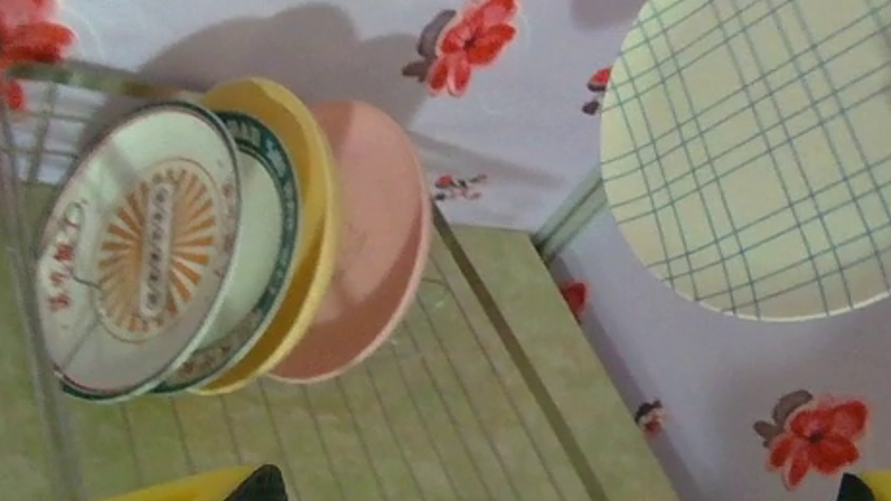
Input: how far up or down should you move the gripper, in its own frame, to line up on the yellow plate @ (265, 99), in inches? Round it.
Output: Move the gripper 4 inches down.
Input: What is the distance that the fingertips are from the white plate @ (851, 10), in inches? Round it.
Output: 15 inches.
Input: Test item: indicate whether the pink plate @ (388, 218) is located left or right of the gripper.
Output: Left, as far as I can tell.
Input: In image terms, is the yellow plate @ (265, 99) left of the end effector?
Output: yes
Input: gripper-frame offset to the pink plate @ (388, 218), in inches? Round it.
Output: You'd move 5 inches left, 7 inches down and 15 inches forward.
